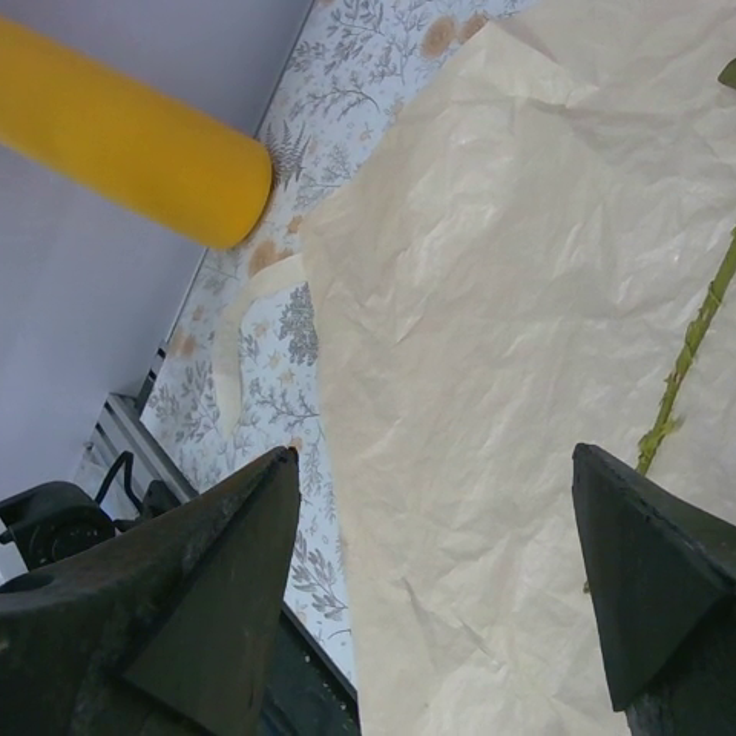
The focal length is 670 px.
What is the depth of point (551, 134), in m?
0.431
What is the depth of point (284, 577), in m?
0.131
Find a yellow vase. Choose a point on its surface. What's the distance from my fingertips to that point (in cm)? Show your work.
Where the fingertips would meet: at (435, 457), depth ~ 14.9 cm
Yellow vase: at (163, 160), depth ~ 59.1 cm
Ahead = object depth - fingertip depth = 59.1 - 14.9 = 44.2 cm
Right of the fingertips ~ -24.6 cm
Down from the fingertips ~ -21.1 cm
Total distance = sqrt(ahead**2 + right**2 + down**2) = sqrt(44.2**2 + (-24.6)**2 + (-21.1)**2) = 54.8 cm
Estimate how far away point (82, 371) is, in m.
0.807
